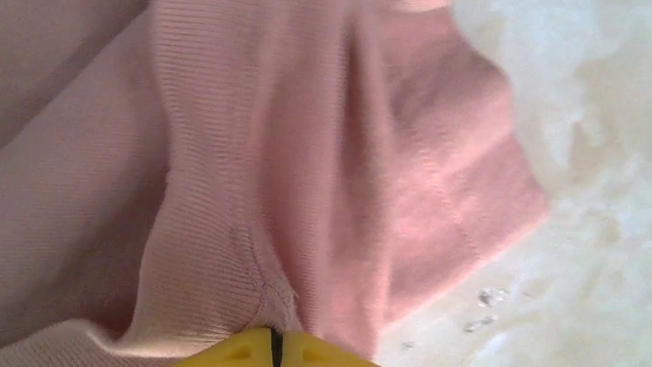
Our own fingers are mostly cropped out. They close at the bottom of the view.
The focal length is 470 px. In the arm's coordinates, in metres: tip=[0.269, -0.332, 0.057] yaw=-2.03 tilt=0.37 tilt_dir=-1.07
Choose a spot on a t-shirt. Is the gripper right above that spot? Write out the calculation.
T-shirt: at (222, 135)
Going straight down, the gripper lands at: (269, 336)
Error right in the image ≈ -0.009 m
Error up in the image ≈ 0.045 m
Image right, in the arm's axes = (cos(yaw), sin(yaw)) = (cos(-2.03), sin(-2.03)) = (-0.443, -0.896)
Image up, in the arm's axes = (-sin(yaw), cos(yaw)) = (0.896, -0.443)
Move = error right × image right + error up × image up = -0.009 × (-0.443, -0.896) + 0.045 × (0.896, -0.443) = (0.044, -0.012) m
Target = tip + move = (0.269, -0.332) + (0.044, -0.012) = (0.313, -0.344) m
Length of the move = √(0.044² + (-0.012)²) = 0.046 m
Lined up (within 0.02 m)? 0.046 ≥ 0.02, so no
